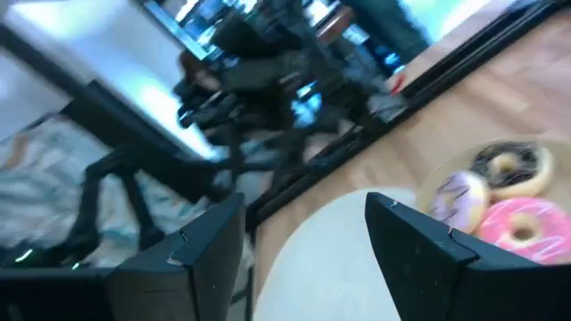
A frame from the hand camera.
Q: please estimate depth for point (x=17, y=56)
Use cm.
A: Estimated at 270 centimetres.
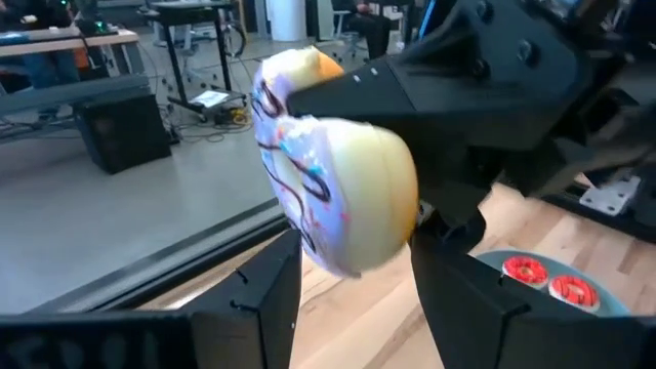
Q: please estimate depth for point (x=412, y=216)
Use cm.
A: Estimated at 10 centimetres.
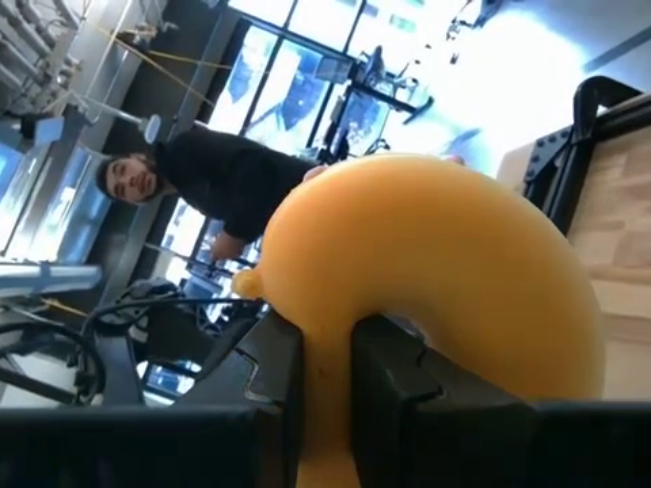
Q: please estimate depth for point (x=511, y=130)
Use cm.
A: Estimated at 260 centimetres.
